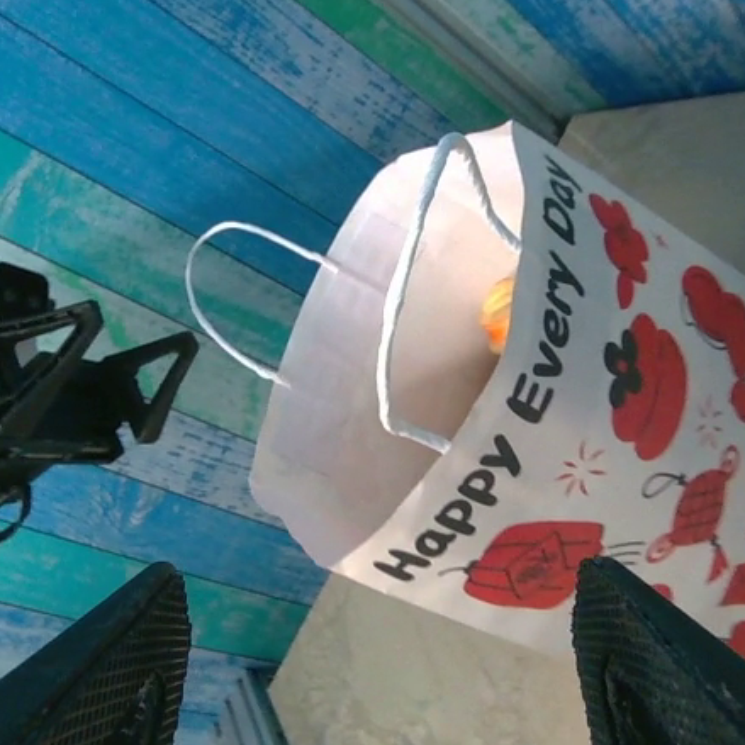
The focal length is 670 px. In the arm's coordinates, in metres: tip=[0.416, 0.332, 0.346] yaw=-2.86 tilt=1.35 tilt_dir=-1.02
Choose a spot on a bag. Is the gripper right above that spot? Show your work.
Bag: pixel (650, 421)
Going straight down, the gripper lands: right of the picture
Error right in the picture ≈ -0.020 m
Error up in the picture ≈ 0.118 m
Picture right, in the arm's axes = (cos(yaw), sin(yaw)) = (cos(-2.86), sin(-2.86)) = (-0.961, -0.278)
Picture up, in the arm's axes = (-sin(yaw), cos(yaw)) = (0.278, -0.961)
Move = error right × picture right + error up × picture up = -0.020 × (-0.961, -0.278) + 0.118 × (0.278, -0.961) = (0.052, -0.108) m
Target = tip + move = (0.416, 0.332) + (0.052, -0.108) = (0.468, 0.224) m
Length of the move = √(0.052² + (-0.108)²) = 0.120 m
Lined up (within 0.02 m)? 0.120 ≥ 0.02, so no
